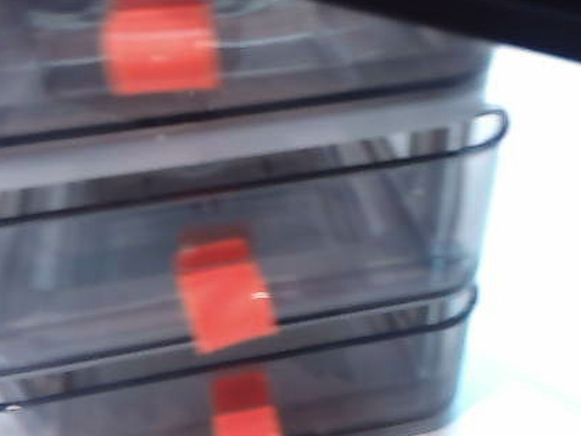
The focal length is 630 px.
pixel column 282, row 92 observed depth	11.6 centimetres
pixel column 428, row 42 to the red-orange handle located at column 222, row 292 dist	6.1 centimetres
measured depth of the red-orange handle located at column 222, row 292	12.5 centimetres
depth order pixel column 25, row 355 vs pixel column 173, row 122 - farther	pixel column 25, row 355
